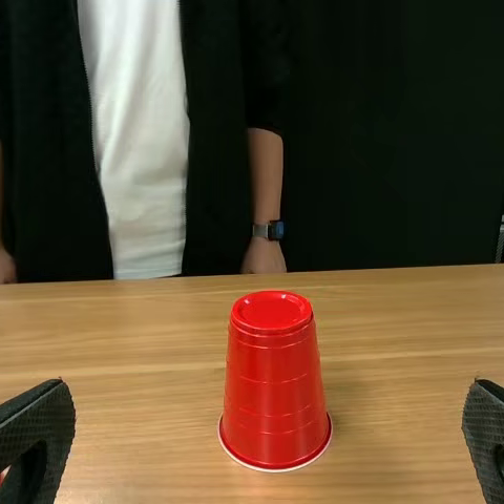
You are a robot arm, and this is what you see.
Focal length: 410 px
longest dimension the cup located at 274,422 5.4 inches
